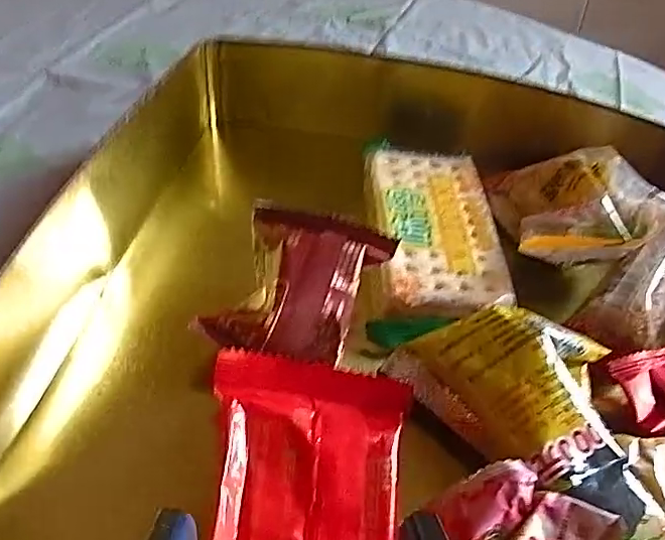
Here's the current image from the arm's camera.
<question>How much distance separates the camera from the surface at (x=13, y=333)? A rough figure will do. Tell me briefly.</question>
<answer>Roughly 18 centimeters.</answer>
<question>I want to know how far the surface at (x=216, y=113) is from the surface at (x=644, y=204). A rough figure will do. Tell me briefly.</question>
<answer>My estimate is 21 centimeters.</answer>
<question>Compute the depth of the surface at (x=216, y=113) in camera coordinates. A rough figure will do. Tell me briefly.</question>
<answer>Maybe 31 centimeters.</answer>
